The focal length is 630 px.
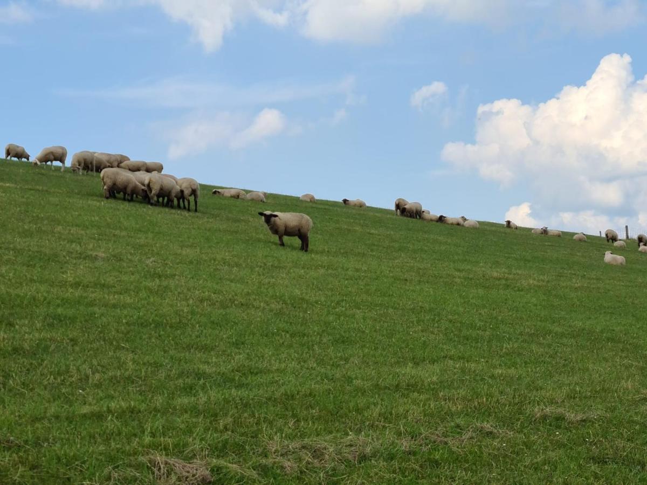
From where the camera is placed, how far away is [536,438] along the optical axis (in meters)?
8.12

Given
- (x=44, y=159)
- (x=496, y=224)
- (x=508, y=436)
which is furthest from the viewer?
(x=496, y=224)

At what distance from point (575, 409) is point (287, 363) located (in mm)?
4400

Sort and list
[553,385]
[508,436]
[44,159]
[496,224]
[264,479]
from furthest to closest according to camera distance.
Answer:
[496,224], [44,159], [553,385], [508,436], [264,479]

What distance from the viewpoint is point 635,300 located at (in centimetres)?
2209

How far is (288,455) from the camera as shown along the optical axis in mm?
6824

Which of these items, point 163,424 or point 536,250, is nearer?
point 163,424

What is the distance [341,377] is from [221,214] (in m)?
21.2

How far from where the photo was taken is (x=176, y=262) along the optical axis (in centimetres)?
1772

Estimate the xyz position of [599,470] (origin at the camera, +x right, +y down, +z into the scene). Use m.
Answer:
(3.25, 2.68, 7.43)

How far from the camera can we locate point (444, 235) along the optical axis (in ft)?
118

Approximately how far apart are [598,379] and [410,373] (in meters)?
3.63

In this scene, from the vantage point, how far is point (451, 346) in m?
12.6

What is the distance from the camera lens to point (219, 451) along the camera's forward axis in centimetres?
679

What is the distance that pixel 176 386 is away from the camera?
859cm

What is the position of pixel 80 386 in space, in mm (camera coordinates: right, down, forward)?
(-3194, 1885, 8297)

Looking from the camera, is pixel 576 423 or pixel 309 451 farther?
pixel 576 423

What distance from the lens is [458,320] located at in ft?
49.3

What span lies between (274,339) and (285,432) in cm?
413

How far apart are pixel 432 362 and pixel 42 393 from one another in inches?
253

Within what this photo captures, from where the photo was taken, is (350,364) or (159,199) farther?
(159,199)

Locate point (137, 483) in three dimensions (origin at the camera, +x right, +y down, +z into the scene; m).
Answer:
(-1.75, 2.27, 5.96)

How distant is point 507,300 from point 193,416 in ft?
43.8
